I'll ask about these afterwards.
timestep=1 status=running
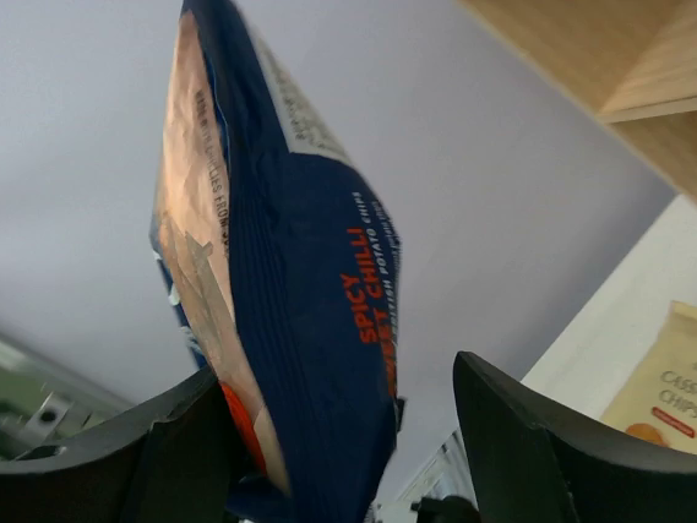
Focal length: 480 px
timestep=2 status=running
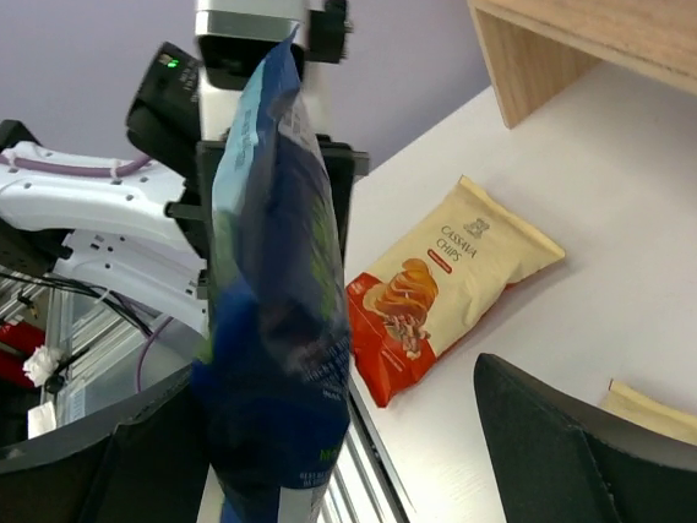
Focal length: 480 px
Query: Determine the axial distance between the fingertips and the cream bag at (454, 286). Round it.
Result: 30 centimetres
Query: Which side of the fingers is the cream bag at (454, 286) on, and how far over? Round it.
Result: 12 centimetres right
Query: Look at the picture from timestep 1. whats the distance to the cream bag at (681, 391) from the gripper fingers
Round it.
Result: 41 centimetres
